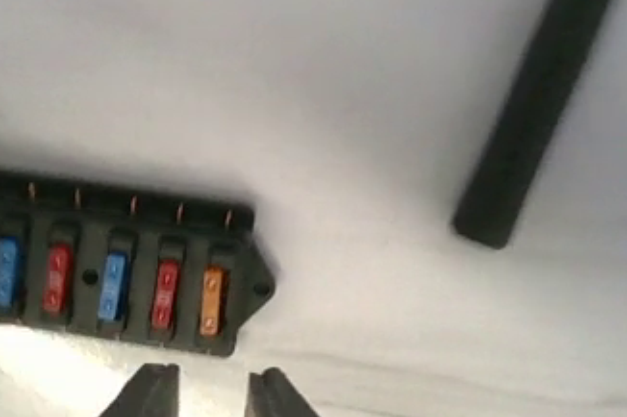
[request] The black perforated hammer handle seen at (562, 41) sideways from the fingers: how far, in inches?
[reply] right: 4.0 inches
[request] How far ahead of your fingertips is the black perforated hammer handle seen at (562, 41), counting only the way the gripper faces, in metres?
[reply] ~0.112 metres
